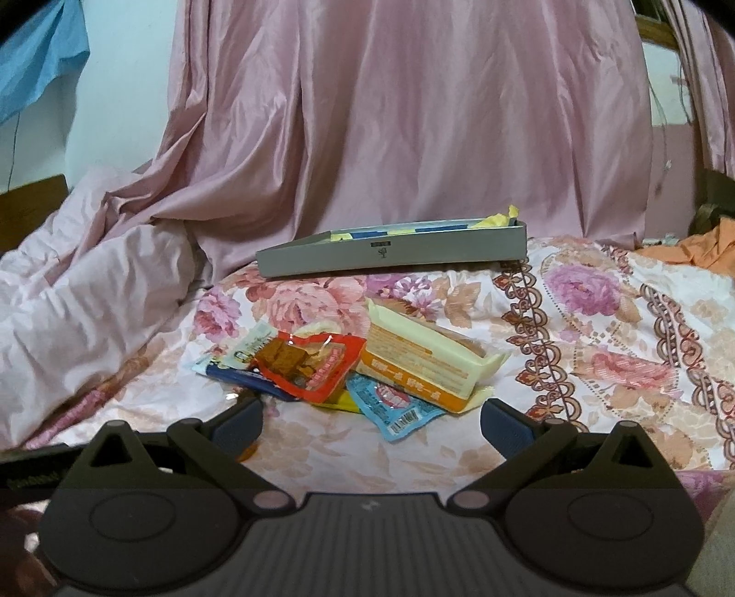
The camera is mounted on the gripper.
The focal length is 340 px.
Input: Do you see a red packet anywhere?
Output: Yes
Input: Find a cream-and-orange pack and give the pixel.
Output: 427,363
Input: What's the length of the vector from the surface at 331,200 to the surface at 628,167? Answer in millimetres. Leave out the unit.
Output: 652
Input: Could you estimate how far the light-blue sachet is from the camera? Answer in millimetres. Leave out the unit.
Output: 286
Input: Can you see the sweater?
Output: No
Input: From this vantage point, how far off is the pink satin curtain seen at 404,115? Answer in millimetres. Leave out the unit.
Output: 599
